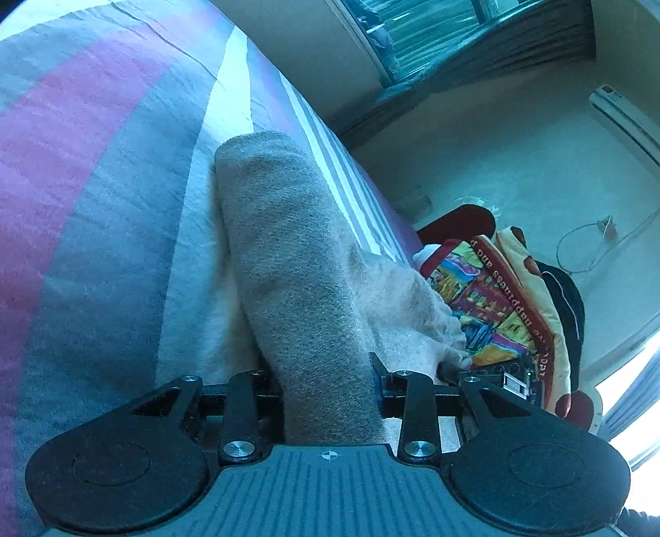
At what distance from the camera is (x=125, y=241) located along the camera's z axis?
12.1 centimetres

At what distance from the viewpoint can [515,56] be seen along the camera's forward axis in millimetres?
1363

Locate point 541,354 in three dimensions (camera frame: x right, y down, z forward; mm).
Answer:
(661, 247, 770)

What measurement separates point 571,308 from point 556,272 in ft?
0.523

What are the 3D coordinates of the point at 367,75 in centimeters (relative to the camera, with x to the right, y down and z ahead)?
(21.4, -117.3, 151.6)

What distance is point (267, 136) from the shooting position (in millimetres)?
209

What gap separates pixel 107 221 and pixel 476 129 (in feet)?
7.080

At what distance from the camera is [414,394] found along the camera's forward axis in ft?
0.280

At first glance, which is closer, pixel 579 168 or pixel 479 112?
pixel 579 168

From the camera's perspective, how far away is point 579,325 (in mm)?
827

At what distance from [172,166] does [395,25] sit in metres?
2.028

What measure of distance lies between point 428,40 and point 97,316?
2.274m

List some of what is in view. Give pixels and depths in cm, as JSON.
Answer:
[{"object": "colourful printed cushion", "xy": [494, 298], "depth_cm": 90.9}, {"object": "bedsheet", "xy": [103, 186], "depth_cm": 12.0}, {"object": "pants", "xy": [297, 264], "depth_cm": 13.8}]

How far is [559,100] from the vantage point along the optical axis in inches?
54.77

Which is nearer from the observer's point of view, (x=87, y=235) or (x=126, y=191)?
(x=87, y=235)

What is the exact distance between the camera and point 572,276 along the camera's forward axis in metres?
1.174

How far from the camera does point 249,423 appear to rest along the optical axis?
7.0 centimetres

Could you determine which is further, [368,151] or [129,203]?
[368,151]
